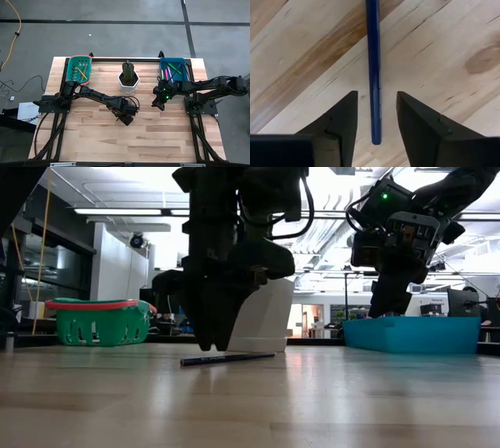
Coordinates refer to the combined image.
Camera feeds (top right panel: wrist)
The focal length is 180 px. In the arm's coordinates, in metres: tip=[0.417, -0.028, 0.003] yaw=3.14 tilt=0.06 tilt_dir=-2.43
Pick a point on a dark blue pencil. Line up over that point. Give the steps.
Dark blue pencil: pixel (373, 51)
Spot straight below the gripper: (378, 93)
Offset right in the picture: about -0.003 m
Offset up in the picture: about 0.029 m
Picture right, in the arm's axes = (cos(yaw), sin(yaw)) = (cos(3.14), sin(3.14)) = (-1.000, 0.002)
Picture up, in the arm's axes = (-sin(yaw), cos(yaw)) = (-0.002, -1.000)
Move = offset right * picture right + offset up * picture up = -0.003 * (-1.000, 0.002) + 0.029 * (-0.002, -1.000) = (0.003, -0.029) m
Goal = tip + move = (0.417, -0.028) + (0.003, -0.029) = (0.420, -0.057) m
Length of the move = sqrt(0.003^2 + (-0.029)^2) = 0.029 m
Already lined up (within 0.02 m)? 0.029 >= 0.02, so no
